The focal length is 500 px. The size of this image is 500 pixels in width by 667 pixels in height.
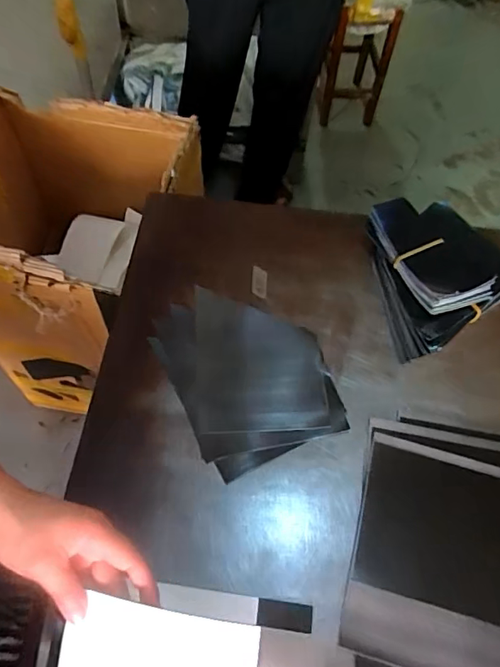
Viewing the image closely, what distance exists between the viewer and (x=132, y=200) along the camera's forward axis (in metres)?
1.23

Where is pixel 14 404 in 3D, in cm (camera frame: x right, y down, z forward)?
(-67.1, 20.3, 138.2)

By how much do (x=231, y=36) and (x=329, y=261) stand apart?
1.06 meters

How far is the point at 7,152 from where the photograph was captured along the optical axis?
3.866ft

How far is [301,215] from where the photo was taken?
2.378 ft

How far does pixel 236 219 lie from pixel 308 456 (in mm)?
359

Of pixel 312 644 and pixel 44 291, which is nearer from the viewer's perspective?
pixel 312 644

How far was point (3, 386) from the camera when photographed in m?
1.41

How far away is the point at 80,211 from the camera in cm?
128.8

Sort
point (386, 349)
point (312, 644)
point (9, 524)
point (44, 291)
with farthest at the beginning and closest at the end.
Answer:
point (44, 291), point (386, 349), point (312, 644), point (9, 524)

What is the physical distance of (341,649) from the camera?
41.0cm

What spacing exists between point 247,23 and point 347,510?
53.15 inches

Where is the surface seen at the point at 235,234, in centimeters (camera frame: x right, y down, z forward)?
(-2.0, -13.4, 70.1)

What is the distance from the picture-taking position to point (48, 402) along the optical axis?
1.32 m

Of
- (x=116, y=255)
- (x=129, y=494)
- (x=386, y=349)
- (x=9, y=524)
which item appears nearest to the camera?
(x=9, y=524)

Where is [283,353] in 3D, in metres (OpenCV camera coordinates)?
(0.039, 0.025, 0.576)

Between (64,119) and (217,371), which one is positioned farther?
(64,119)

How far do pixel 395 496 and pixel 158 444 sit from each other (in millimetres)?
249

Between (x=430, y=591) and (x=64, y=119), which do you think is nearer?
(x=430, y=591)

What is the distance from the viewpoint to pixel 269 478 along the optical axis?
0.50m

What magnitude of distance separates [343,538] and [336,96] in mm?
1996

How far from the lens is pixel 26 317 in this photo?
3.200 ft

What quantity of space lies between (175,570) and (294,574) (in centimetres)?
11.1
